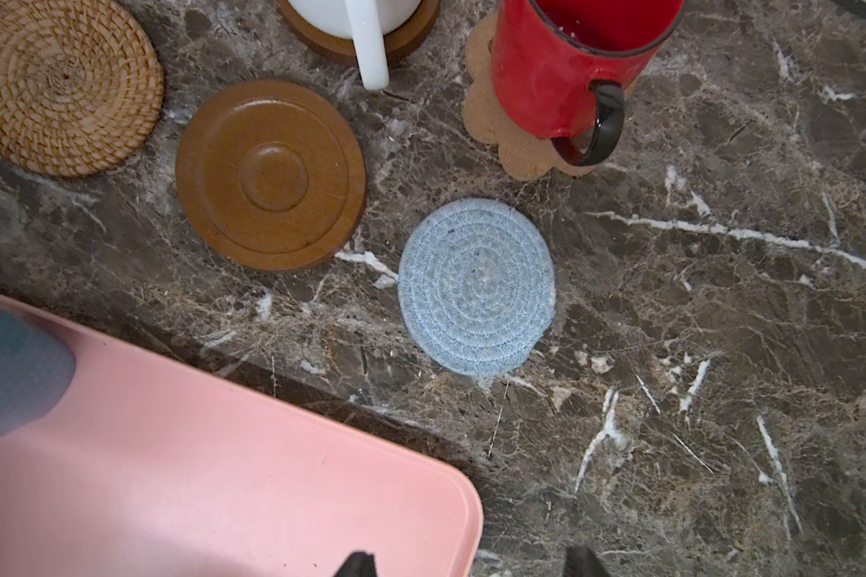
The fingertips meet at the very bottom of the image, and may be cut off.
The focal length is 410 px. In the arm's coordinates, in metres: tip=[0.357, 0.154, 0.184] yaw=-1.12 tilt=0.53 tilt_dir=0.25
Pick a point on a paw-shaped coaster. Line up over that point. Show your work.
Paw-shaped coaster: at (513, 150)
Going straight down, the gripper lands at: (437, 439)
Gap right in the picture ~ 0.050 m
Gap up in the picture ~ 0.178 m
Picture right, in the arm's axes = (cos(yaw), sin(yaw)) = (cos(-1.12), sin(-1.12)) = (0.436, -0.900)
Picture up, in the arm's axes = (-sin(yaw), cos(yaw)) = (0.900, 0.436)
Move = gap right * picture right + gap up * picture up = 0.050 * (0.436, -0.900) + 0.178 * (0.900, 0.436) = (0.182, 0.033) m
Target = tip + move = (0.357, 0.154) + (0.182, 0.033) = (0.539, 0.187) m
Length of the move = sqrt(0.182**2 + 0.033**2) = 0.185 m
Lined up before the move (within 0.02 m)? 0.185 >= 0.02, so no
